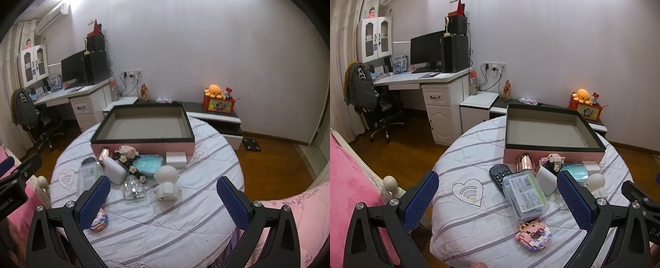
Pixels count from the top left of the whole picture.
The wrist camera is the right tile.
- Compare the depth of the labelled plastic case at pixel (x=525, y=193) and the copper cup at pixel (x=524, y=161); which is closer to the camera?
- the labelled plastic case
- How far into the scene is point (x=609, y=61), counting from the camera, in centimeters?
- approximately 100.6 centimeters
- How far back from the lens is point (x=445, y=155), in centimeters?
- approximately 36.3 centimeters
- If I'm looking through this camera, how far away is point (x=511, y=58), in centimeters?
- approximately 132.5 centimeters
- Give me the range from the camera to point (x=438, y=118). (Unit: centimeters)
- approximately 128.7 centimeters
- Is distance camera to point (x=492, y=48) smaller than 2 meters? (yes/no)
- yes
